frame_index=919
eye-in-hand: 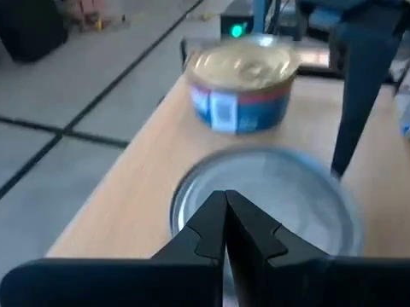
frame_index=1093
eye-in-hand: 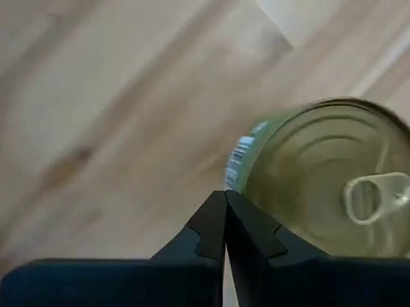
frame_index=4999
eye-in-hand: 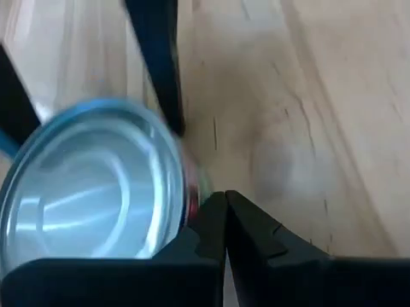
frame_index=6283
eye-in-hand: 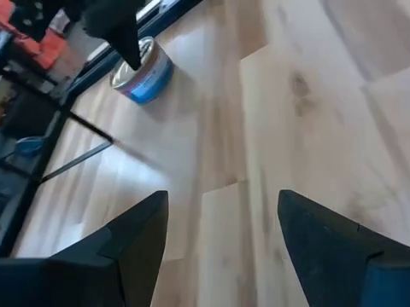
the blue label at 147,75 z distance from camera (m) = 0.35
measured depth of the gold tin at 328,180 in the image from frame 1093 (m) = 0.11
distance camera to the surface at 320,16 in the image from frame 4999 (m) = 0.13
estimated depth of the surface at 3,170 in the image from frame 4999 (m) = 0.17
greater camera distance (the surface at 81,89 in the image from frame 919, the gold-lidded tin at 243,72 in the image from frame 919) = surface at 81,89 in the image from frame 919
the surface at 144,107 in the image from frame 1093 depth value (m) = 0.13
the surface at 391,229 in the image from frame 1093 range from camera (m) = 0.11
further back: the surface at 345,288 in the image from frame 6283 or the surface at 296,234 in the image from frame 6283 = surface at 296,234 in the image from frame 6283
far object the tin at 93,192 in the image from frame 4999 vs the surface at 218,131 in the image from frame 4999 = surface at 218,131 in the image from frame 4999
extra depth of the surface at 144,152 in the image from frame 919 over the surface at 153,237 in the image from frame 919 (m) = 0.05
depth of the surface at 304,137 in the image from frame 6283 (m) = 0.20
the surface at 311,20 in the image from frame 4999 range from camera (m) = 0.13
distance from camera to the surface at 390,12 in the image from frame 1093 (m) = 0.14
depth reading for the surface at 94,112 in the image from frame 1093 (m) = 0.12
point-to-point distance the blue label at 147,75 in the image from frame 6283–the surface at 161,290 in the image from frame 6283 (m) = 0.26
